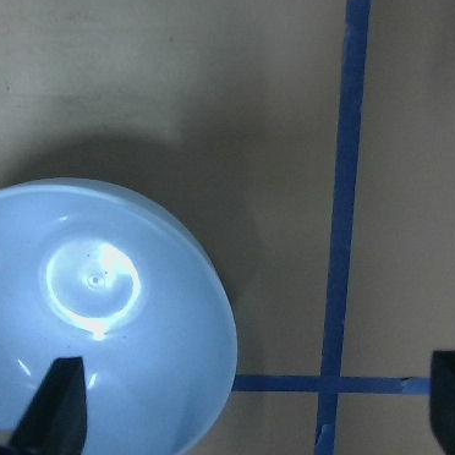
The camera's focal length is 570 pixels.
Input: Find the left/right offset of the blue bowl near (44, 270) relative to the tips of the gripper. Use mm.
Output: 87 millimetres left
Input: What distance separates the blue bowl from the camera in mm?
Output: 255 millimetres
